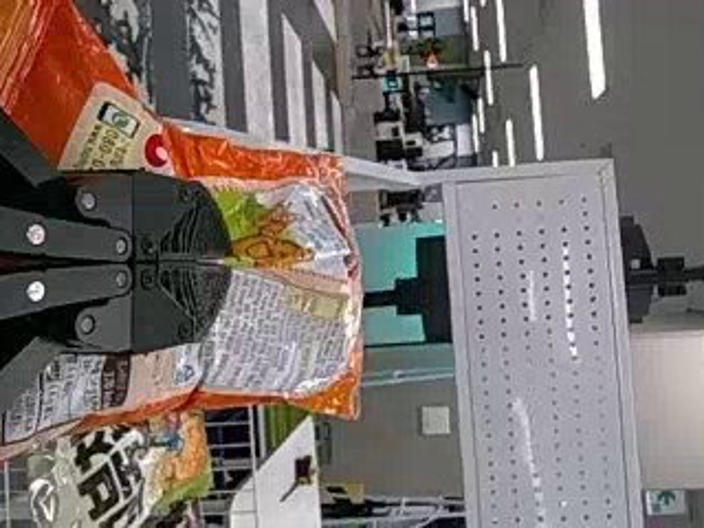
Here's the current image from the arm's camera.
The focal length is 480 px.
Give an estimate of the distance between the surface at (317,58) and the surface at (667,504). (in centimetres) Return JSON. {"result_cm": 522}
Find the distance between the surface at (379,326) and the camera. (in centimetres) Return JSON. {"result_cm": 220}
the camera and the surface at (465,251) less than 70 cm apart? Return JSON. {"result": true}
